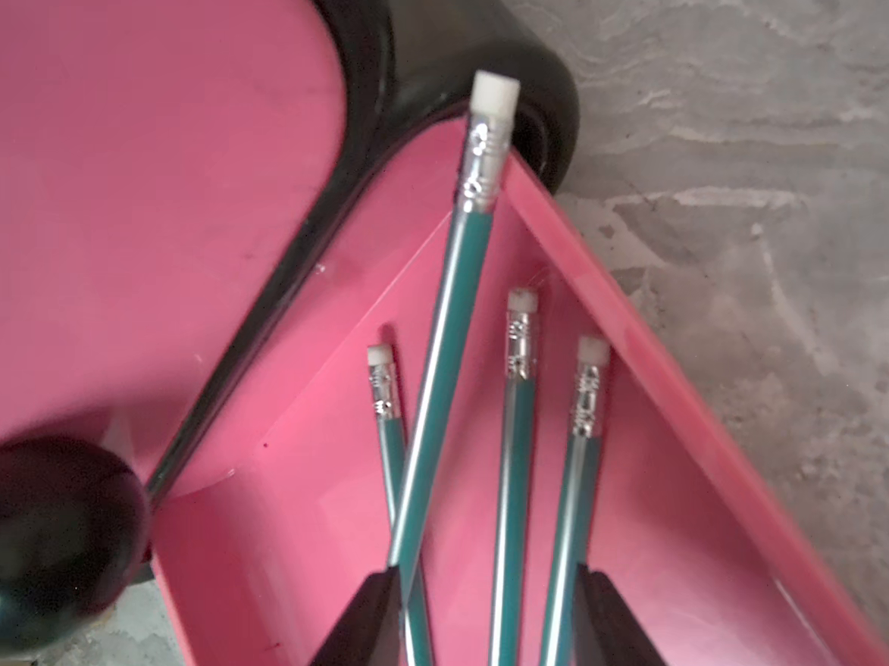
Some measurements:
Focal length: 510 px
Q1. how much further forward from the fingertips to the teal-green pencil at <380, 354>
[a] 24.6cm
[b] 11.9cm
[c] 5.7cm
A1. c

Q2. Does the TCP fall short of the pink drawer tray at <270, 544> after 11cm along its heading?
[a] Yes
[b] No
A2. b

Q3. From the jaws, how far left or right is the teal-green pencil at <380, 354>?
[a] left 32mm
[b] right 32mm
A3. a

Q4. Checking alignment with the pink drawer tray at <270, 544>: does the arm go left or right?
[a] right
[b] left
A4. b

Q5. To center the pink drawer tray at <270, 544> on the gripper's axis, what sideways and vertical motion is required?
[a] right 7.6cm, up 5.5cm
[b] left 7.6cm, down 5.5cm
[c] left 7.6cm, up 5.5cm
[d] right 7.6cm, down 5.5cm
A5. b

